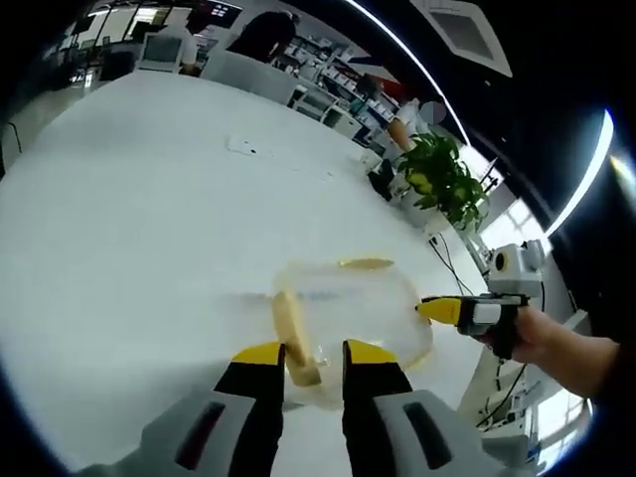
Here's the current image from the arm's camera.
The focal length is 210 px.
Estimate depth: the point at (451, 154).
594 millimeters
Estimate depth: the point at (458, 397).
268 millimeters
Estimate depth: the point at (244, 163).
330 millimeters
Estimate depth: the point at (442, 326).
386 millimeters
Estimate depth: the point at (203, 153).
285 millimeters
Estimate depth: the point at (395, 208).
678 millimeters
